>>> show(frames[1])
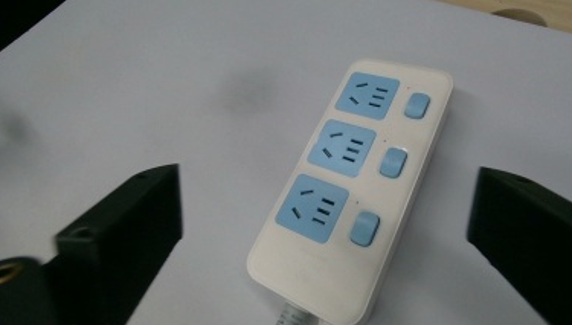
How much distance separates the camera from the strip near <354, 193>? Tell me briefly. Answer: Around 18.7 centimeters.
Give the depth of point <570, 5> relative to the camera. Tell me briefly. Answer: About 23.7 centimeters.
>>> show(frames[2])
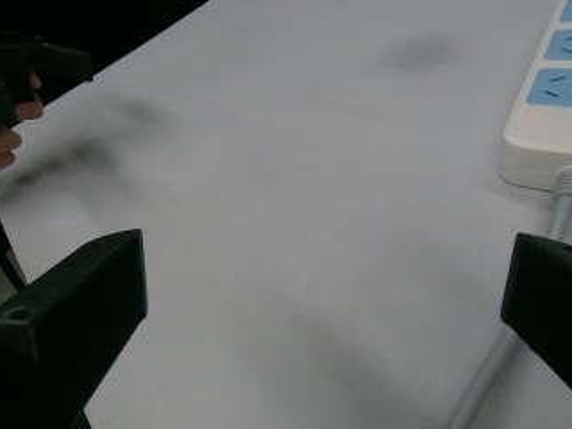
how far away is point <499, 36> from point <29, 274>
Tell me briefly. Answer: Somewhere around 40.5 centimeters.
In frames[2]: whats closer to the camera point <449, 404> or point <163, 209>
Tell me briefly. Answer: I'd say point <449, 404>.
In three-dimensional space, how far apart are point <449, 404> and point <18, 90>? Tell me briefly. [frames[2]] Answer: approx 38.6 centimeters
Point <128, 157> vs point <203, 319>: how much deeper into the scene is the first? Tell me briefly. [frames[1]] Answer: 8.8 centimeters, approximately.
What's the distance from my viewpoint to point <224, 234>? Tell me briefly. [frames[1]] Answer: Maybe 23.1 centimeters.
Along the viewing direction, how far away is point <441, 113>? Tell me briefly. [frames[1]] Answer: Its depth is about 19.5 centimeters.
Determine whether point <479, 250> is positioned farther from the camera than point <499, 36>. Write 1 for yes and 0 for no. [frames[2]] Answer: 0
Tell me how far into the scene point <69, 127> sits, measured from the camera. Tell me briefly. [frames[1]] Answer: Estimated at 34.5 centimeters.
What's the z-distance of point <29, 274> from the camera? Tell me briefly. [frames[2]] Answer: It's about 29.2 centimeters away.
